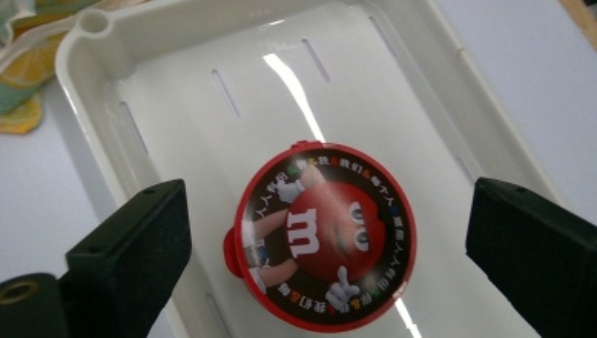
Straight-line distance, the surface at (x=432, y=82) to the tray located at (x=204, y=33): 15.0 cm.
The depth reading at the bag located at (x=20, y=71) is 15.7 cm.
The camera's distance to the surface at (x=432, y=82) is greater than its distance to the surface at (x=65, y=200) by 5.6 cm.
